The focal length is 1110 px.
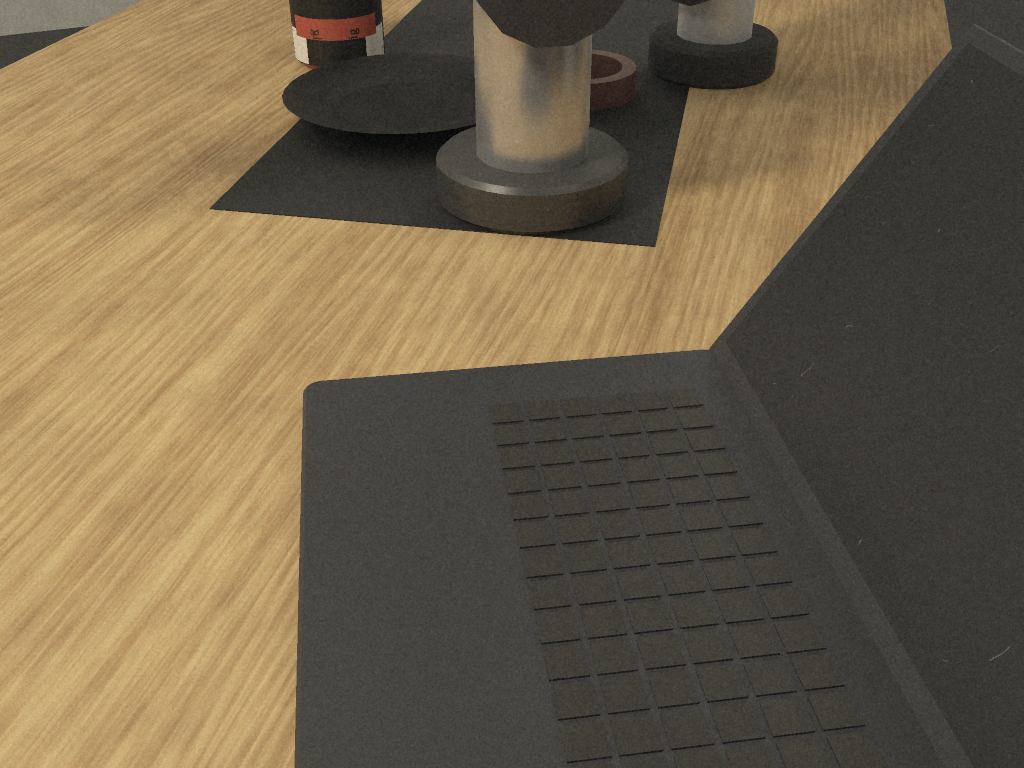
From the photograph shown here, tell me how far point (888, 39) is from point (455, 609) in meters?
0.928

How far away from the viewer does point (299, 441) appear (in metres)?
0.577

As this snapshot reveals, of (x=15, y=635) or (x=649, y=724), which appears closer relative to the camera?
(x=649, y=724)

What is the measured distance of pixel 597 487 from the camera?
0.525 meters

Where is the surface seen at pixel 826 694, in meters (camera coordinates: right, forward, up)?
(0.119, 0.420, -0.117)

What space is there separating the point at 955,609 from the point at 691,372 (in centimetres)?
22.3

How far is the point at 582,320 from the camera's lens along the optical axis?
67.9 centimetres

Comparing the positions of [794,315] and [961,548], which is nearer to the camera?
[961,548]

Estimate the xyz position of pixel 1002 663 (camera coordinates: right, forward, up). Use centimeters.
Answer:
(17.2, 39.0, -9.8)

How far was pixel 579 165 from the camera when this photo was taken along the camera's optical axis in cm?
78.9

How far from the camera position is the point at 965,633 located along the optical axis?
16.06 inches

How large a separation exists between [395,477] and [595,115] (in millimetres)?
536

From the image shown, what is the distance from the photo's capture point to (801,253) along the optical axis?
1.936ft

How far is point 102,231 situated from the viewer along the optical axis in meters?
0.786

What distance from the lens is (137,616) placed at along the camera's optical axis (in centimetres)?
47.4

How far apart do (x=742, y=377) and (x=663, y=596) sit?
0.168 metres

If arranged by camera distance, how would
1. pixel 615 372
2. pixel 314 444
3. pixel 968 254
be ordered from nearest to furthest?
1. pixel 968 254
2. pixel 314 444
3. pixel 615 372

